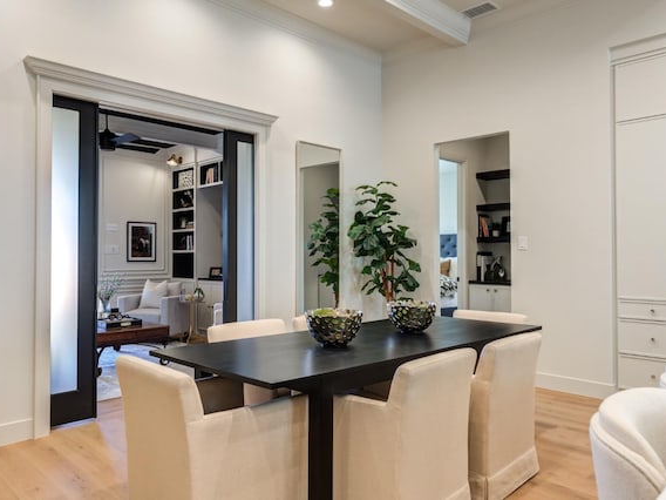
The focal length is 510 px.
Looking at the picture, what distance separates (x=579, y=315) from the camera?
14.0ft

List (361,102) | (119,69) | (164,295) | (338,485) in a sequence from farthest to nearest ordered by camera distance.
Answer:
(164,295)
(361,102)
(119,69)
(338,485)

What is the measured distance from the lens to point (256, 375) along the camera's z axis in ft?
5.79

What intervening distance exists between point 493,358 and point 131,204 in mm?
6825

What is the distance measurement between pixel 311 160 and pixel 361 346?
2.94 m

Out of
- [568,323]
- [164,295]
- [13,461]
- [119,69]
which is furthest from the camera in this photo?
[164,295]

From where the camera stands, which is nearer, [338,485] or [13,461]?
[338,485]

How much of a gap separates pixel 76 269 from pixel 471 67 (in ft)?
12.9

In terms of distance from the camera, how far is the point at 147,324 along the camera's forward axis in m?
5.94

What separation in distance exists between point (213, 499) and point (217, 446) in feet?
0.56

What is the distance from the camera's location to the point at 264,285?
452cm

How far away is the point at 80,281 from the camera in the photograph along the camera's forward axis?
342 centimetres

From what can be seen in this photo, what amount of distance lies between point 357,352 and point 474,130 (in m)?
3.41

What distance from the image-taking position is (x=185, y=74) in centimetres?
397

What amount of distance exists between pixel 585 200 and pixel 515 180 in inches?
25.7

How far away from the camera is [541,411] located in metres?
3.76

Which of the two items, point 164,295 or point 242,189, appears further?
point 164,295

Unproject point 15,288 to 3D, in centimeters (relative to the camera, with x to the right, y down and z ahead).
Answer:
(-196, 24, 313)

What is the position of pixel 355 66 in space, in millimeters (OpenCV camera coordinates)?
(241, -1943, 5422)

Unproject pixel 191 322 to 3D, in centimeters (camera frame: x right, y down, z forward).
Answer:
(-188, 96, 679)

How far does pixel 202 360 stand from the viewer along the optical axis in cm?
200

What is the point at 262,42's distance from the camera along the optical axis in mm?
4519
